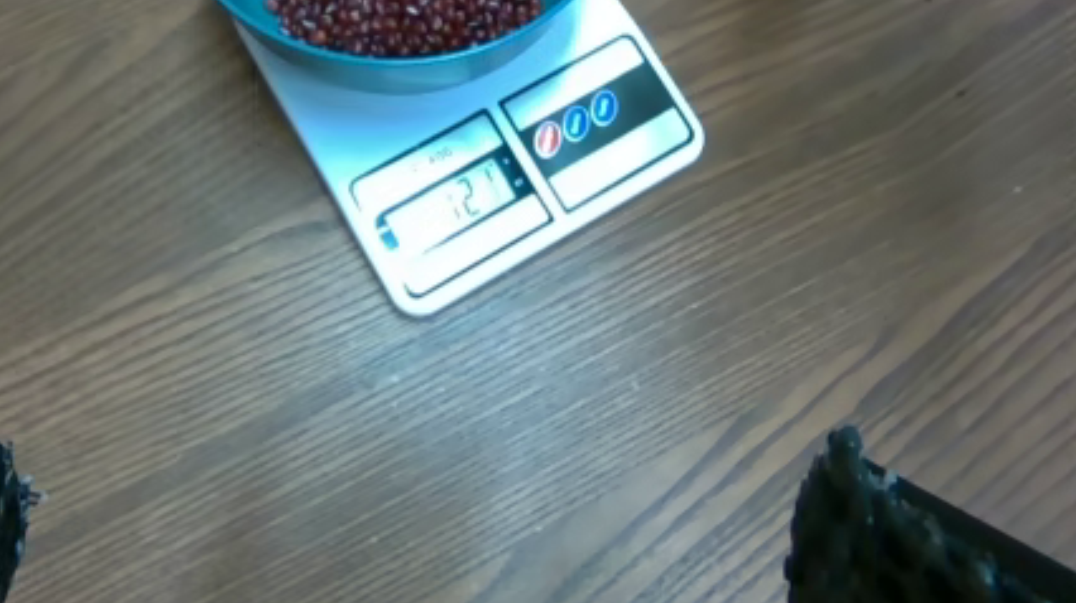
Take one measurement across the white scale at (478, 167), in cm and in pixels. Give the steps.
True span ≈ 15.2 cm
Opposite edges: (325, 179), (624, 10)
Span in the image = √((624 - 325)² + (179 - 10)²) = 343 px
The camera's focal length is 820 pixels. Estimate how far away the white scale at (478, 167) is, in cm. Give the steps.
Depth = focal length × true span / span in the image = 820 × 15.2 / 343 = 36.3 cm
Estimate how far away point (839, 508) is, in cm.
9.0
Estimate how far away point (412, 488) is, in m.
0.325
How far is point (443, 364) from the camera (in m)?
0.340
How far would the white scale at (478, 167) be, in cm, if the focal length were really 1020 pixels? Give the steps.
Depth = focal length × true span / span in the image = 1020 × 15.2 / 343 = 45.2 cm
